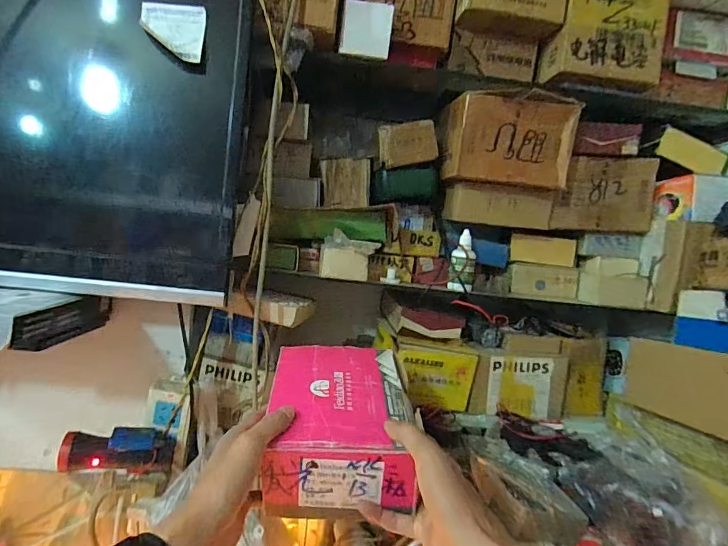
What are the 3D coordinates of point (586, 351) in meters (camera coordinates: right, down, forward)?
(0.359, 0.129, 0.733)

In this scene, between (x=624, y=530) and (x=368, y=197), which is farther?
(x=368, y=197)

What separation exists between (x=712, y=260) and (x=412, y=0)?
21.65 inches

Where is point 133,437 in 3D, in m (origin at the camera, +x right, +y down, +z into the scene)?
(-0.290, 0.206, 0.502)

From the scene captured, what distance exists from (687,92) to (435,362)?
56.1 centimetres

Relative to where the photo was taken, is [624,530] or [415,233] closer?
[624,530]

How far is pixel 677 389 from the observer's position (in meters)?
0.578

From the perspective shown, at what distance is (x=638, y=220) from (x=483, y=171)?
276mm

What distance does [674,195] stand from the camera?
2.206ft

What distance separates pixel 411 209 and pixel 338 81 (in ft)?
0.781

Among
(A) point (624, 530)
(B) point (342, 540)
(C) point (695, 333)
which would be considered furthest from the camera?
(B) point (342, 540)

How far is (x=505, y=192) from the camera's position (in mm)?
658

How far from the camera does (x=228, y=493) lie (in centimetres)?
33.3

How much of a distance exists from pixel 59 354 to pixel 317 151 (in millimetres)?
490

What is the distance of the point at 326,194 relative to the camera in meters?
0.678

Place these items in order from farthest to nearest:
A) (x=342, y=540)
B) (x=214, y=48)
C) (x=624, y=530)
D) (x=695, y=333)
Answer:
1. (x=342, y=540)
2. (x=214, y=48)
3. (x=695, y=333)
4. (x=624, y=530)

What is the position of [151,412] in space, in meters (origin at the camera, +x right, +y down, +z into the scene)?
(-0.277, 0.181, 0.522)

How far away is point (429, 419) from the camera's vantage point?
610 mm

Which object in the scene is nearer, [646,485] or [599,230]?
[646,485]

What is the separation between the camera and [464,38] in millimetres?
663

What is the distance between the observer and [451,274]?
66.1 cm

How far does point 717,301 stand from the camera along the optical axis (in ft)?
1.882

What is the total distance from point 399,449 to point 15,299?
0.441 meters
